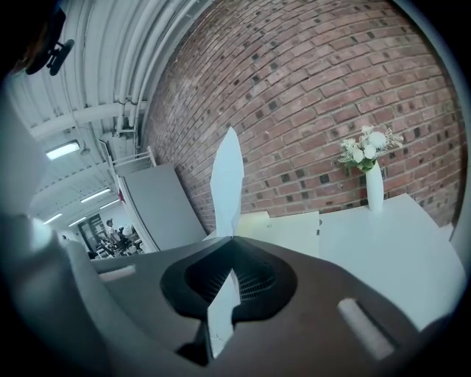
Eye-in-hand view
Question: Guess how far the surface at 177,147 is from the lens. Measure in cm.
Answer: 105.8 cm

Question: Guess how far the surface at 205,151 is from the lens. Measure in cm.
Answer: 83.5 cm

Question: Guess how far the surface at 216,107 is from the lens. Measure in cm.
Answer: 63.4 cm

Question: Guess how far the surface at 301,206 is from the lens. Measure in cm.
Answer: 55.3 cm

Question: Guess how far the surface at 285,176 is from the lens. Measure in cm.
Answer: 55.3 cm

